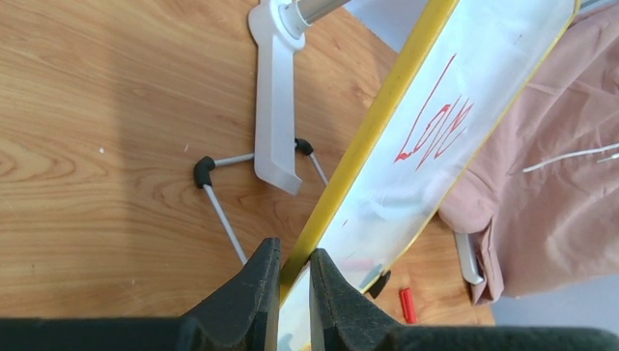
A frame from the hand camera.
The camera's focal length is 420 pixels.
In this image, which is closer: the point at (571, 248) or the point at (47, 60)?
Of the point at (47, 60) and the point at (571, 248), the one nearer the lens is the point at (47, 60).
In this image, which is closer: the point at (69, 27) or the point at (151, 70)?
Of the point at (151, 70) and the point at (69, 27), the one nearer the lens is the point at (69, 27).
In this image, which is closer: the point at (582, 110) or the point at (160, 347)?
Of the point at (160, 347) and the point at (582, 110), the one nearer the lens is the point at (160, 347).
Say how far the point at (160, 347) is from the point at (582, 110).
Taking depth into account, the point at (160, 347) and the point at (582, 110) are 71.1 cm apart.
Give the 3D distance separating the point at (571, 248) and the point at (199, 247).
As the crow flies, the point at (571, 248) to the point at (199, 247) is 64.6 cm.
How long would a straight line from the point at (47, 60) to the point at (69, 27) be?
The real-world distance between the point at (47, 60) and the point at (69, 27) is approximately 3.0 cm.
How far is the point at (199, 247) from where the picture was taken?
The point at (199, 247) sits 27.2 cm from the camera.
